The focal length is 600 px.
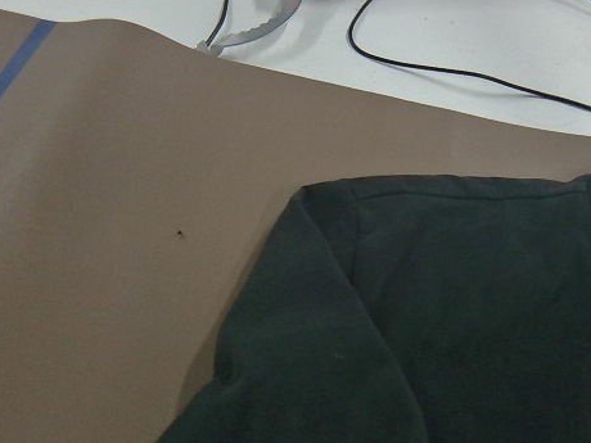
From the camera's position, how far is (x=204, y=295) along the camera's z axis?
26.7 centimetres

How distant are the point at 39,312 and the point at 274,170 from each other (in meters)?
0.126

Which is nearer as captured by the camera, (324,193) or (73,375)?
(73,375)

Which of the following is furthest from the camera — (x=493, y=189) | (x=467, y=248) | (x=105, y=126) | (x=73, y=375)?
(x=105, y=126)

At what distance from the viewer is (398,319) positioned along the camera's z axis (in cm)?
25.7

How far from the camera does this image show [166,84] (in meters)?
0.335

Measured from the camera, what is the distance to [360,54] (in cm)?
51.0

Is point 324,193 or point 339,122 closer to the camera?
point 324,193

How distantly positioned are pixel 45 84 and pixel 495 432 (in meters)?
0.283

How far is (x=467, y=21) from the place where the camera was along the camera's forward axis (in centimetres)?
54.0

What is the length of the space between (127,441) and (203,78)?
196mm

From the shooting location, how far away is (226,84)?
338 mm

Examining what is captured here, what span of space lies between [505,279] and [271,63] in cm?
30.0

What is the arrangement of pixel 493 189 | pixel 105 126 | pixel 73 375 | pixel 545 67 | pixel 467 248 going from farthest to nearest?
pixel 545 67 > pixel 105 126 > pixel 493 189 > pixel 467 248 > pixel 73 375

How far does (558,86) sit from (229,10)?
11.50 inches

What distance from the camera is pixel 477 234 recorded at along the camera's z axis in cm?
28.0

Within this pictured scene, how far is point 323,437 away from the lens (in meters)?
0.224

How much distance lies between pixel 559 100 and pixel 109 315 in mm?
406

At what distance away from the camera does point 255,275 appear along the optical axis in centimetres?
26.6

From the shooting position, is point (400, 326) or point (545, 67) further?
point (545, 67)

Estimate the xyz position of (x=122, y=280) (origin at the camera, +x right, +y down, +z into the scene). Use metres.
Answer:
(-0.076, 0.026, 0.269)

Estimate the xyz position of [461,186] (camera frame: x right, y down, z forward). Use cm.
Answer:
(8.4, -1.8, 29.8)

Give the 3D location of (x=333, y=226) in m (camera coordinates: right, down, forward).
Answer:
(0.018, 0.002, 0.283)
